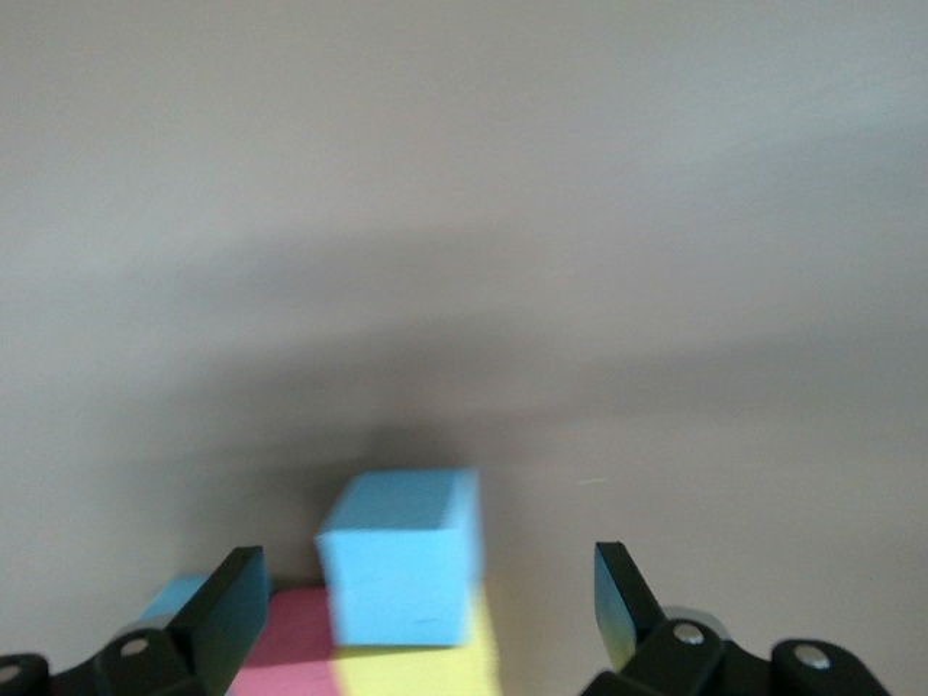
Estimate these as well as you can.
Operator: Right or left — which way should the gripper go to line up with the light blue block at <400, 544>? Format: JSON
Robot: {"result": "left"}
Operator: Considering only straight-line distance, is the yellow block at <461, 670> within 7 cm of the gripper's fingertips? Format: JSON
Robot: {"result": false}
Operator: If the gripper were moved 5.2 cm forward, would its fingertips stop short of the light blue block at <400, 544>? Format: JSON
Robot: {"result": true}
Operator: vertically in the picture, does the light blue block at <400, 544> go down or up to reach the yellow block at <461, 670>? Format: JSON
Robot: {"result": "down"}
